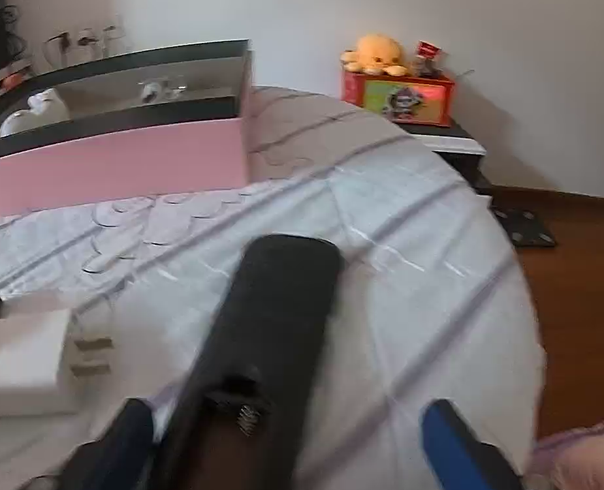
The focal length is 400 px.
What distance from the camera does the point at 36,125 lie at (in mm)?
288

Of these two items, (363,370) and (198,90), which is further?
(198,90)

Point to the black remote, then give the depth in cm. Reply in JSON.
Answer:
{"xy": [248, 395], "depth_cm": 12.5}

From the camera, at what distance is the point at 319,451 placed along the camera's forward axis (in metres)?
0.112

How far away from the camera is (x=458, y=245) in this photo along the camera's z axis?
0.647 feet

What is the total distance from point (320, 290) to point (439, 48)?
1383mm

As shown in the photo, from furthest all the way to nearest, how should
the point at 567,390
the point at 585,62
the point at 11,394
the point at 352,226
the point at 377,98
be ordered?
the point at 585,62 → the point at 377,98 → the point at 567,390 → the point at 352,226 → the point at 11,394

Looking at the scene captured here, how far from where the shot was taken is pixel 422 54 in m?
1.235

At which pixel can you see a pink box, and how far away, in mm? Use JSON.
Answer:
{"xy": [85, 173], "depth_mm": 226}

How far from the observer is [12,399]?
4.36 inches

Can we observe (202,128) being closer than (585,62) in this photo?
Yes

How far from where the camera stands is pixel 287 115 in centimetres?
34.0

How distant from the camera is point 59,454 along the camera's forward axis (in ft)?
0.346

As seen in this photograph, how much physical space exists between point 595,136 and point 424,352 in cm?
192.1

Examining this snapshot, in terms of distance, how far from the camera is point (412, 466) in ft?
0.353

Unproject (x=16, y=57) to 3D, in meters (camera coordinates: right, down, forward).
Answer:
(-0.976, -0.708, 1.042)

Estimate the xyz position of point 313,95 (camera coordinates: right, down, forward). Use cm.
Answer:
(1.2, -15.3, 39.1)

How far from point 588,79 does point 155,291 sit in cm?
185.1
